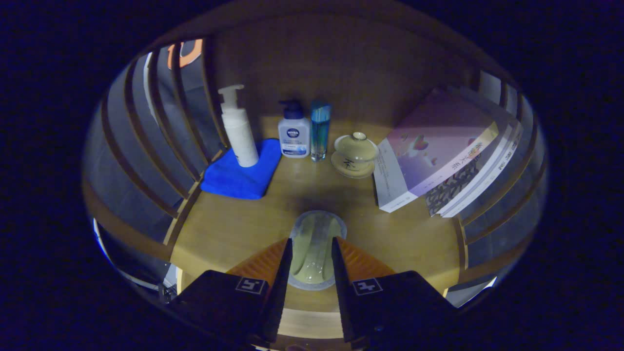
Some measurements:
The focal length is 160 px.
**Checking: how far is point 284,151 from my camera right now (centimeters)?**
31 cm.

**Point 360,163 closer than 20 cm to the lens?**
No.

**How far is point 408,128 from where the picture was taken (centimeters)?**
23 cm.

**In three-dimensional space, how far apart are point 243,255 and point 408,128 (centimeters)?**
35 cm.

